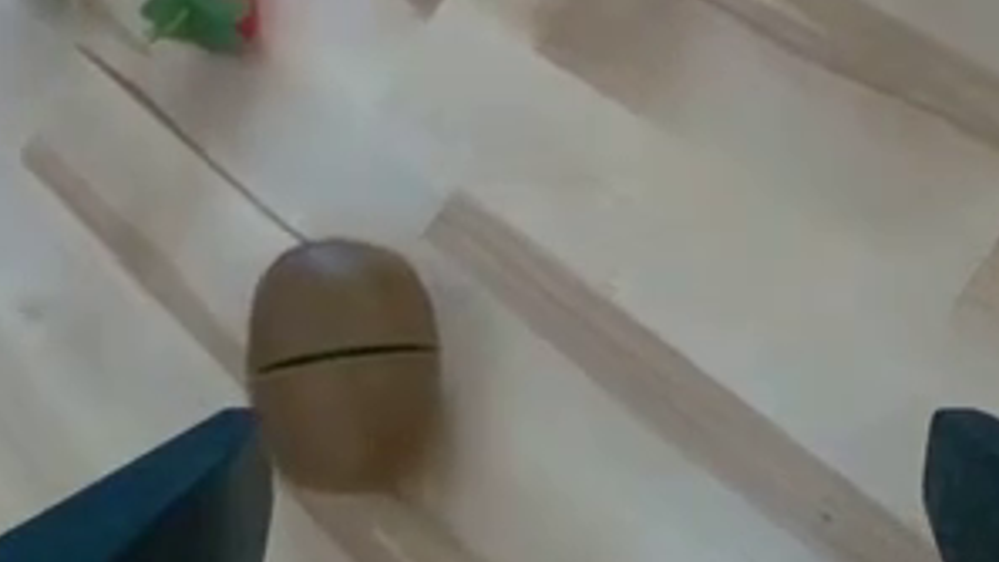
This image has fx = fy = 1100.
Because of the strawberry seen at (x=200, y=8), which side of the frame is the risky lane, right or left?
Left

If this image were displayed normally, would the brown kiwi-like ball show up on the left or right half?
Left

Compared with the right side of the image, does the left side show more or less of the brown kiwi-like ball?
More

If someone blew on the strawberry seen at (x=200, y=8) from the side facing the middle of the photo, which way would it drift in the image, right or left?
Left

